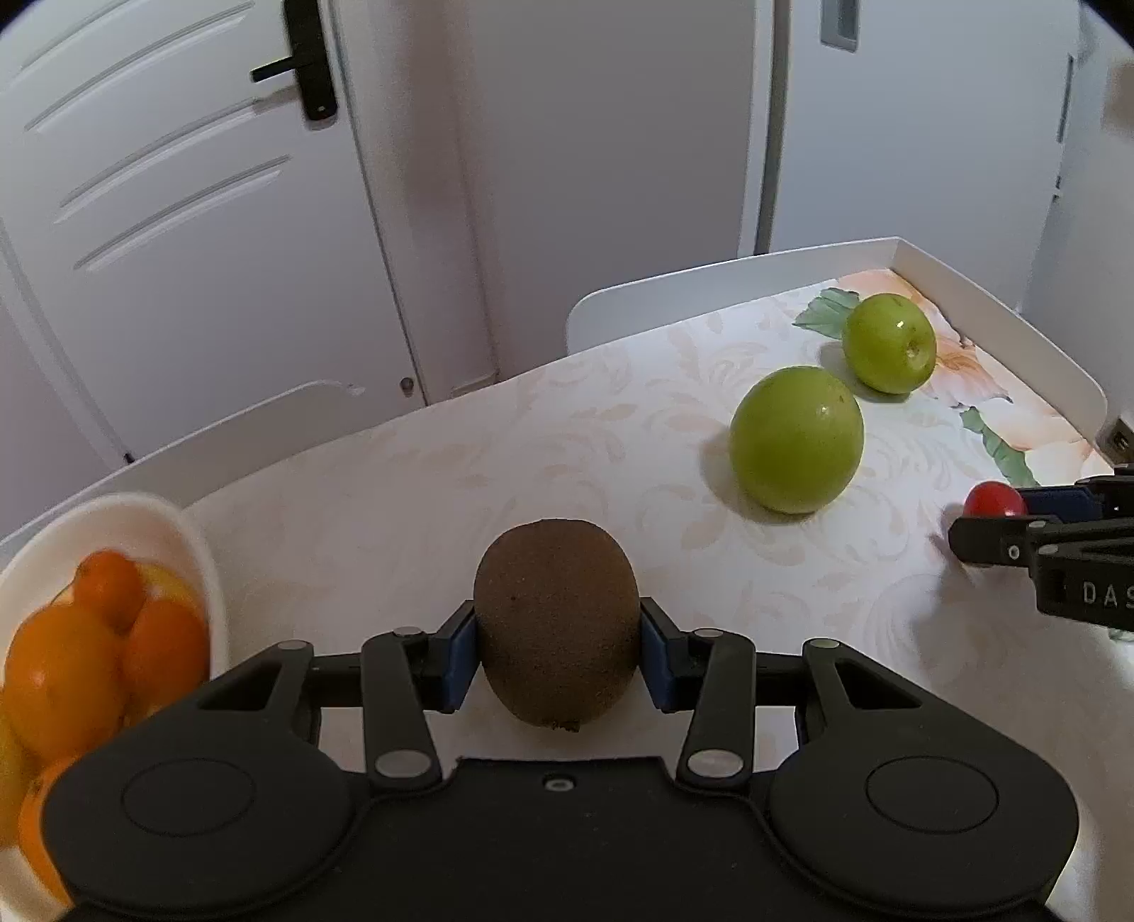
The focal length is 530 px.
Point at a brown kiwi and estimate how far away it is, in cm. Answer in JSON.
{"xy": [553, 590], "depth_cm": 13.0}
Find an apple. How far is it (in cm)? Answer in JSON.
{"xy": [797, 427], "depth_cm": 16.6}
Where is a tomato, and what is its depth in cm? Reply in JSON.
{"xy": [990, 497], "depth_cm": 16.4}
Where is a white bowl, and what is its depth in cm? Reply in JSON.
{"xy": [143, 526], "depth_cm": 17.6}
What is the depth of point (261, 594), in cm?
18.4
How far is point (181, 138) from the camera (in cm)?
59.8
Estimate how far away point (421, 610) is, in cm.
17.8
